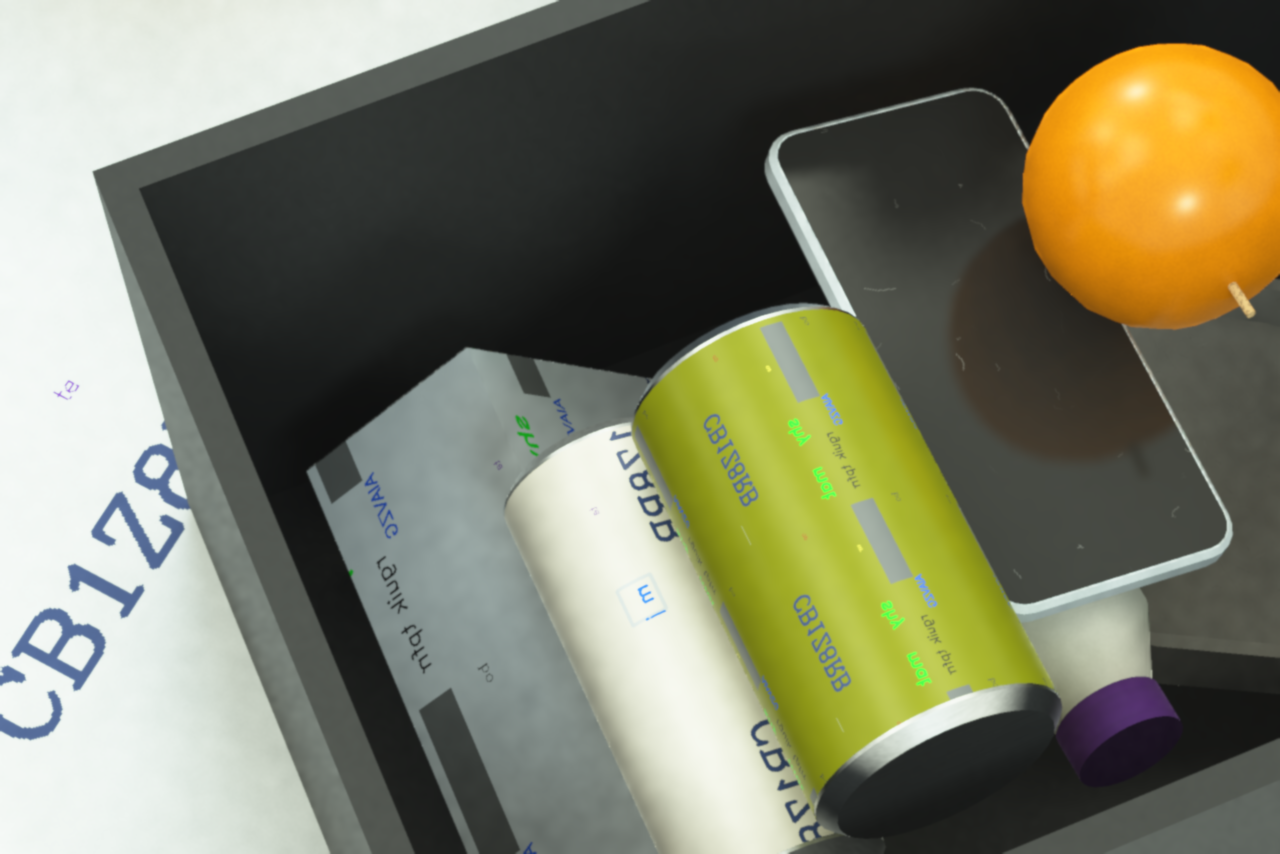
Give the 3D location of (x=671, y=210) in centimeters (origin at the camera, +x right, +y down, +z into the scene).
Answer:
(0.9, -6.3, 104.9)

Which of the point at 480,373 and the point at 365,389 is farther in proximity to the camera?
the point at 365,389

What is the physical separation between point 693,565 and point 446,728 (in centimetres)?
12.2

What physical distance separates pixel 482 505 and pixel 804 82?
0.487 feet

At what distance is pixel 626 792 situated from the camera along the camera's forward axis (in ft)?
3.155

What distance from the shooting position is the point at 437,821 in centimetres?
107.0

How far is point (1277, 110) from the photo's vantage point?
927mm

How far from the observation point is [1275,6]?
1.096 meters

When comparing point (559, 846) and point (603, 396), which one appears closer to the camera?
point (559, 846)

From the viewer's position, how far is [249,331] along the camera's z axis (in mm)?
1006

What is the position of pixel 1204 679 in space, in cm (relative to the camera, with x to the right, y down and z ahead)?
(15.7, 7.0, 100.9)

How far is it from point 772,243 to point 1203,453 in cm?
14.5

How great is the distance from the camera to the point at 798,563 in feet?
2.859

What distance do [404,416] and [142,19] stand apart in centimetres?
23.2

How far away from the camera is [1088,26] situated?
1.054 m

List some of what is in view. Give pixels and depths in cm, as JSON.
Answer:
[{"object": "phone", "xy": [998, 352], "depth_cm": 95.6}]

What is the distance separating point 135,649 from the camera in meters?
1.095

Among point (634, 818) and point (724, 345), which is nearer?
point (724, 345)
